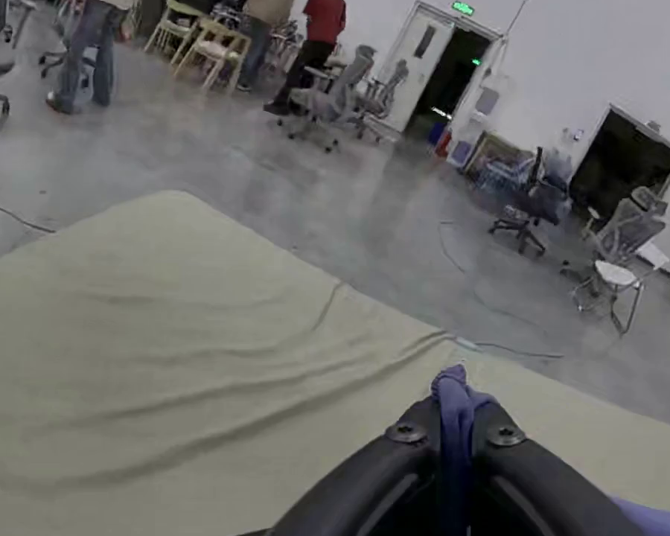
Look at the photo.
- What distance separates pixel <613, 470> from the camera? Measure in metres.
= 0.791
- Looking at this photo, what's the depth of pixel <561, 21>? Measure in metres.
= 4.977
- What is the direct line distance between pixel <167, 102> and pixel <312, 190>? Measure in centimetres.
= 165.4
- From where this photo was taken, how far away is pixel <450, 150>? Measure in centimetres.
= 612.2
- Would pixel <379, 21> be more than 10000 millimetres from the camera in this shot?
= no
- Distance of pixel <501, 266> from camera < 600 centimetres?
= yes
